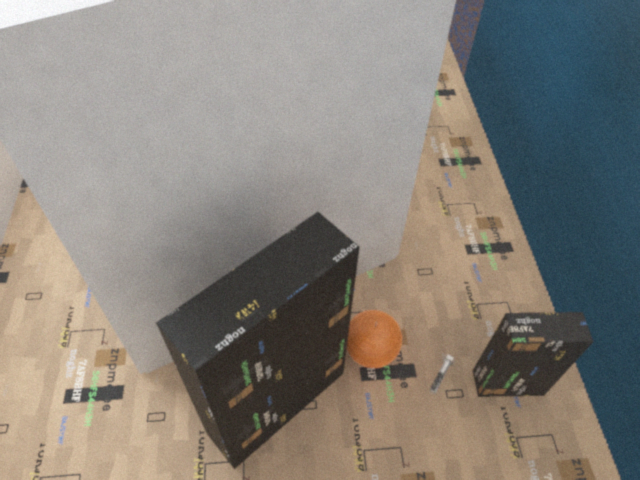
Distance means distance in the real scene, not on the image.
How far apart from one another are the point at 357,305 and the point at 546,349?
284 millimetres

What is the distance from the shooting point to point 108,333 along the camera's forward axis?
79.0cm

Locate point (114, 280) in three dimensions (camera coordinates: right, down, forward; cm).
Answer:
(-21.8, 4.3, 58.2)

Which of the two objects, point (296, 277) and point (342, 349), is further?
point (342, 349)

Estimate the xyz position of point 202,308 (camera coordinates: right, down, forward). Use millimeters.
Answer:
(-102, 60, 477)

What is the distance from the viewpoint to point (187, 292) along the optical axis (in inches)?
26.15

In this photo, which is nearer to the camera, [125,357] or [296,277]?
[296,277]

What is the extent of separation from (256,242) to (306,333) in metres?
0.148

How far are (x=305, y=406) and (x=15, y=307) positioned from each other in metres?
0.457

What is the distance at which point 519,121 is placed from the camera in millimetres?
1450

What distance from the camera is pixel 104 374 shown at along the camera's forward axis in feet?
2.469

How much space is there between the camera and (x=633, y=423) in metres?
1.037

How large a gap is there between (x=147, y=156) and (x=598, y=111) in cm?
95.0

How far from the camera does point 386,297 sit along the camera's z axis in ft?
2.739

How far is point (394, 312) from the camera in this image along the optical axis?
81.9 cm

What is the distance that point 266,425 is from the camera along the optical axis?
0.661 m

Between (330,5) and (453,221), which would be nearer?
(330,5)

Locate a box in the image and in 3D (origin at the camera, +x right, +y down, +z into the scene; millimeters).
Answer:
(530,353), at (244, 132, 636)
